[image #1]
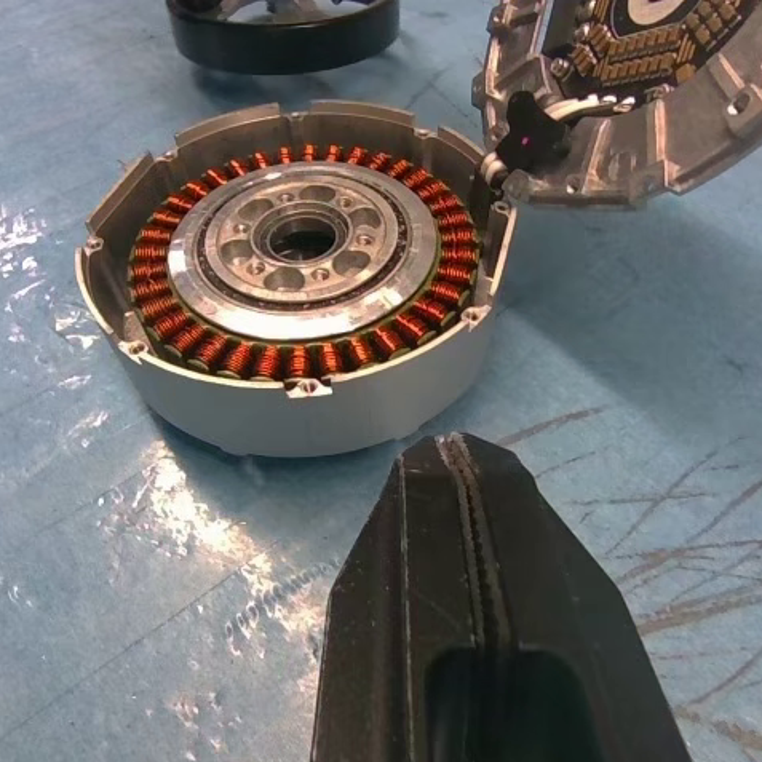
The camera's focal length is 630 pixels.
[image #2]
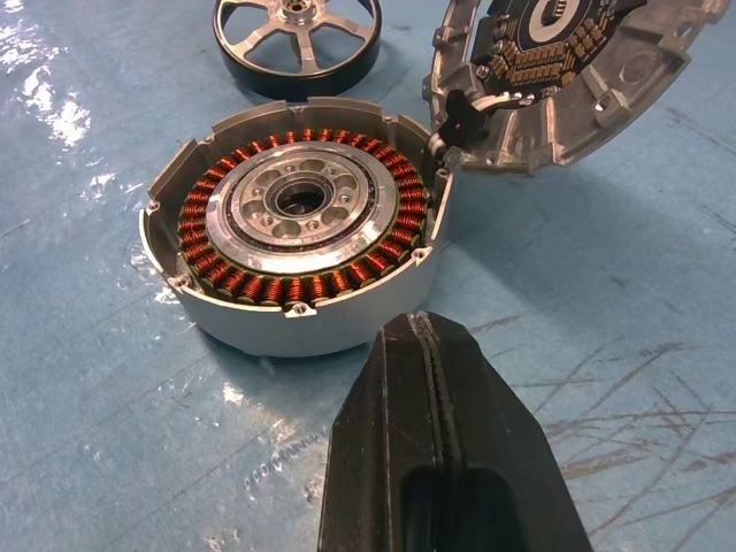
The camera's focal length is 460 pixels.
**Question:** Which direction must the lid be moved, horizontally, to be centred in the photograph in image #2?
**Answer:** Left

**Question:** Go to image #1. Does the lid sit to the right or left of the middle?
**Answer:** Right

